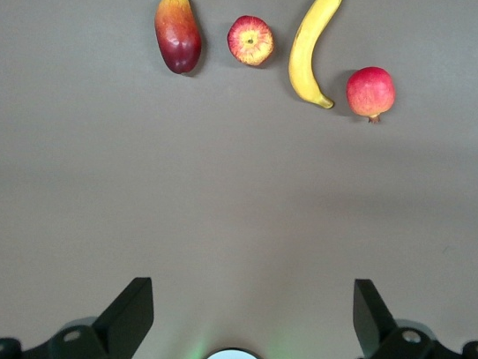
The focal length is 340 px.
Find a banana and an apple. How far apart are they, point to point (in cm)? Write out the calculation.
Banana: pixel (325, 5), depth ≈ 52.6 cm
Apple: pixel (250, 38), depth ≈ 51.2 cm
Gap in the image plane ≈ 12.8 cm
Depth gap = 52.6 − 51.2 = 1.4 cm
Total distance = √(gap in the image plane² + depth gap²) = √(12.8² + 1.4²) = 12.9 cm
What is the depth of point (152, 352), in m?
0.717
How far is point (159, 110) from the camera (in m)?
0.603
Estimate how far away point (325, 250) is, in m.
0.655
